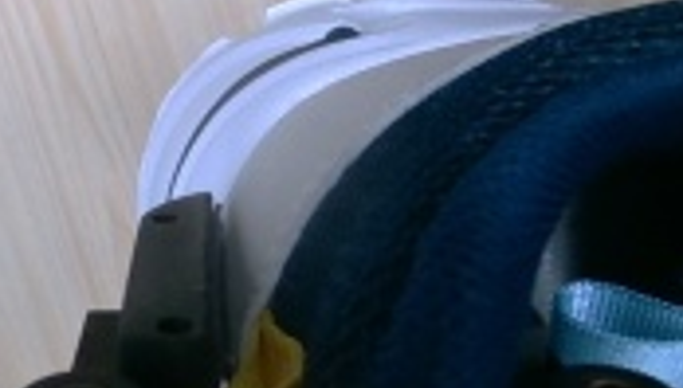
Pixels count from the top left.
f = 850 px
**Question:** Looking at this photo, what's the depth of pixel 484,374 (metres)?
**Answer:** Approximately 0.075 m.

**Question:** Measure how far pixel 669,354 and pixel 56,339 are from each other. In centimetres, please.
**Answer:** roughly 25.5 cm

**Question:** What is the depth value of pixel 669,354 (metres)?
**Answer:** The depth is 0.096 m.

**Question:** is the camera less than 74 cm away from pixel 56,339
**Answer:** yep

